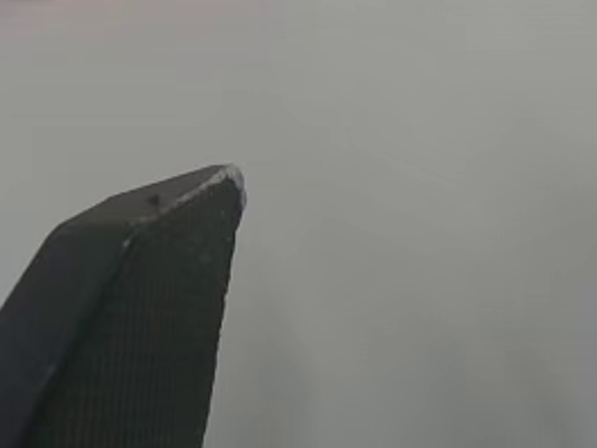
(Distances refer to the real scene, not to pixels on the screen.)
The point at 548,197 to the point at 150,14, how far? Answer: About 101 mm
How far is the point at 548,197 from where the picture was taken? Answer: About 142 mm
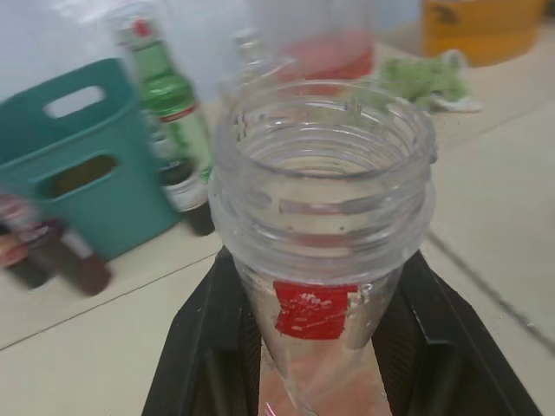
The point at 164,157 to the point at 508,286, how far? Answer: About 306 mm
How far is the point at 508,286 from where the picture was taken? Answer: About 248 mm
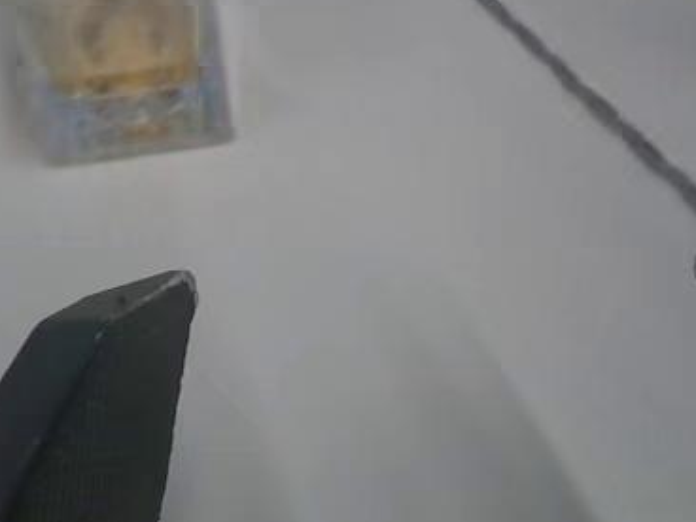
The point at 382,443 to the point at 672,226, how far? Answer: About 94 mm
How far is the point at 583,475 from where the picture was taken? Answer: About 136 mm
